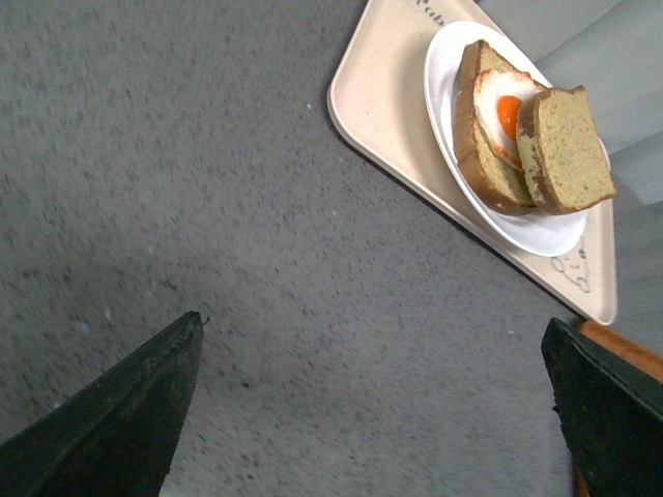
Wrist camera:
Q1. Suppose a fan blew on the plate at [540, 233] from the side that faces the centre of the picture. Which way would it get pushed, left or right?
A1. Right

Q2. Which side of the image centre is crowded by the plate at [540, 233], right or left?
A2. Right

